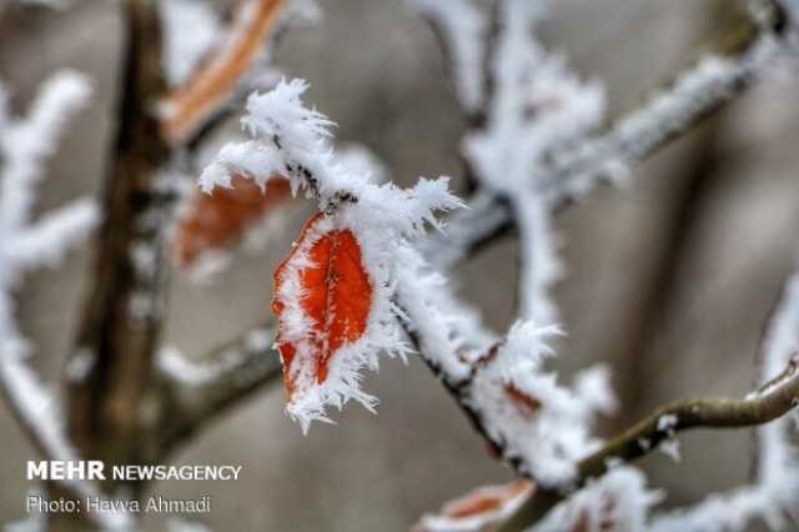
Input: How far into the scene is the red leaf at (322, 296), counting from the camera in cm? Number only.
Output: 23.2
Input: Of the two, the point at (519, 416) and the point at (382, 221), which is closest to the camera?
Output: point at (382, 221)
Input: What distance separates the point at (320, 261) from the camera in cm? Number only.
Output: 23.1
